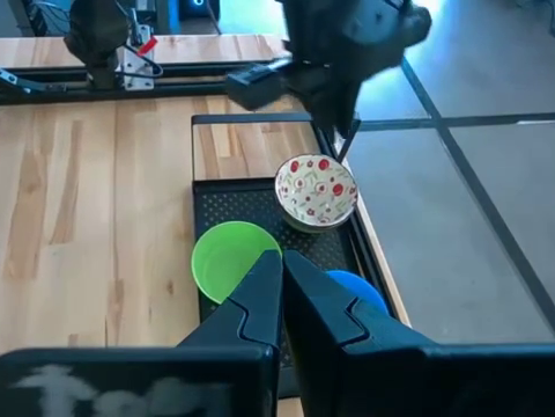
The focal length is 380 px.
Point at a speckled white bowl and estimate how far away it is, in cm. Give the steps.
Position in the image: (316, 187)
Edge pixels: (298, 155), (334, 226)
Apparent span = sqrt((334 - 298)^2 + (226 - 155)^2) = 80 px
Actual span: about 11.8 cm
Distance from the camera = focal length * actual span / apparent span = 380 * 11.8 / 80 = 56.0 cm
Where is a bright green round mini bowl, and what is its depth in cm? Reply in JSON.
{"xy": [234, 243], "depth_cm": 53.7}
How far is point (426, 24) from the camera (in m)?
0.318
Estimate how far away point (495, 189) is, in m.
1.802
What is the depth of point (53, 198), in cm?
56.2
